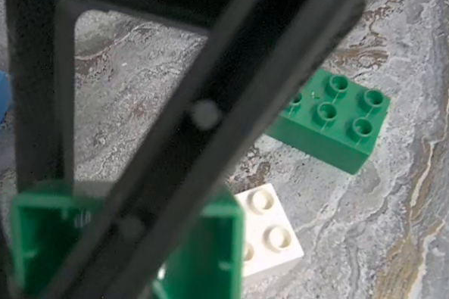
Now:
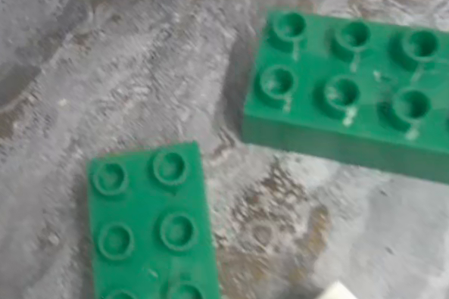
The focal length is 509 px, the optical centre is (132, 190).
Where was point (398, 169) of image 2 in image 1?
[314, 153]
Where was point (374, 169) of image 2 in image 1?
[301, 150]
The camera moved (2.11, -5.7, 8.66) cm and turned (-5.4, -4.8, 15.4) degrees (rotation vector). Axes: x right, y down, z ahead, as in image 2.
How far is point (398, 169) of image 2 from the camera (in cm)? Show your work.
Same point in image 1: (314, 153)
Lens distortion: small
Without the rotation = (314, 153) rotated by (5.4, 4.8, -15.4) degrees = (343, 47)
Shift in y = 47 - 169 = -122 px
Pixels from centre = 47 - 190 = -143 px
Depth = (focal length * move down - pixels from centre * move ahead) / shift = (509 * (-5.7) - (-143) * 8.66) / (-122) = (-2901.3 - (-1238.38)) / (-122) = -1662.92 / (-122) = 13.6 cm
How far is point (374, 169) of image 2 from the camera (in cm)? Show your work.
Same point in image 1: (301, 150)
Lens distortion: small
Without the rotation = (301, 150) rotated by (5.4, 4.8, -15.4) degrees = (328, 48)
Shift in y = 48 - 169 = -121 px
Pixels from centre = 48 - 190 = -142 px
Depth = (focal length * move down - pixels from centre * move ahead) / shift = (509 * (-5.7) - (-142) * 8.66) / (-121) = (-2901.3 - (-1229.72)) / (-121) = -1671.58 / (-121) = 13.8 cm
